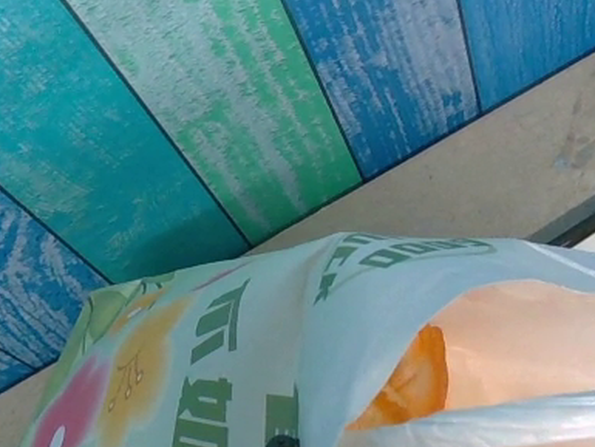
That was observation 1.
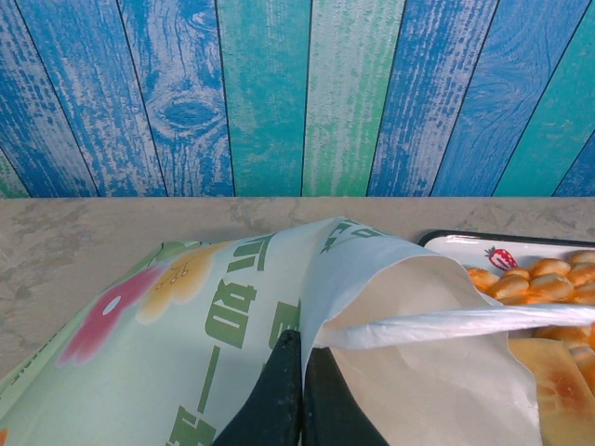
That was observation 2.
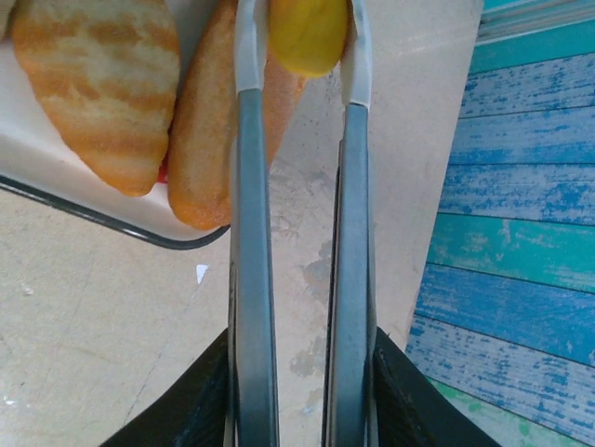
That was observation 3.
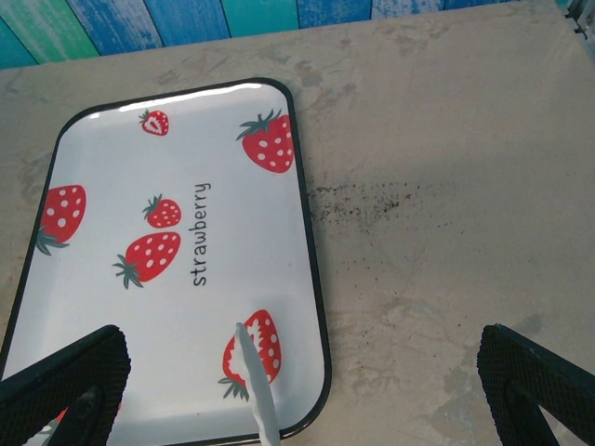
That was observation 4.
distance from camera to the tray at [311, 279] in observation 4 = 29.6 cm.
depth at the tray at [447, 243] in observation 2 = 43.6 cm.
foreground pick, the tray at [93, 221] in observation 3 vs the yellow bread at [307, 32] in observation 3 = The yellow bread.
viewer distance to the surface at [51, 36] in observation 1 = 30.0 cm.
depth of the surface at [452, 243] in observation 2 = 43.7 cm.
